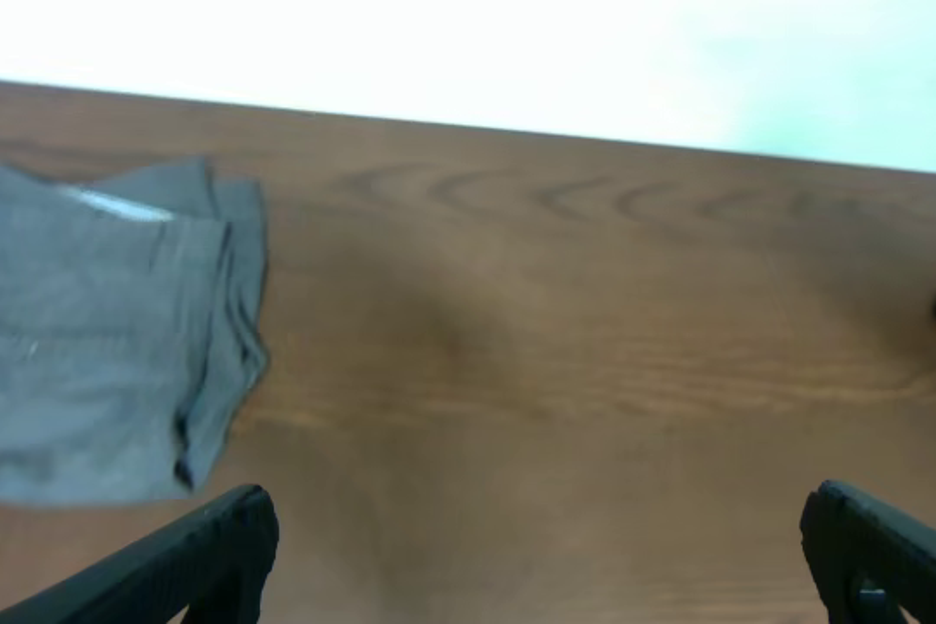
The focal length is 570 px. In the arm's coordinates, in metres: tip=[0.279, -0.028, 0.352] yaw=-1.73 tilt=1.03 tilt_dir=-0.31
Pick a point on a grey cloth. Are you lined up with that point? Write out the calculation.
Grey cloth: pixel (127, 357)
Going straight down, the gripper lands at: (407, 622)
Gap right in the picture ≈ -0.227 m
Gap up in the picture ≈ 0.166 m
Picture right, in the arm's axes = (cos(yaw), sin(yaw)) = (cos(-1.73), sin(-1.73)) = (-0.159, -0.987)
Picture up, in the arm's axes = (-sin(yaw), cos(yaw)) = (0.987, -0.159)
Move = gap right × picture right + gap up × picture up = -0.227 × (-0.159, -0.987) + 0.166 × (0.987, -0.159) = (0.200, 0.198) m
Target = tip + move = (0.279, -0.028) + (0.200, 0.198) = (0.479, 0.170) m
Length of the move = √(0.200² + 0.198²) = 0.281 m
Lined up (within 0.02 m)? 0.281 ≥ 0.02, so no
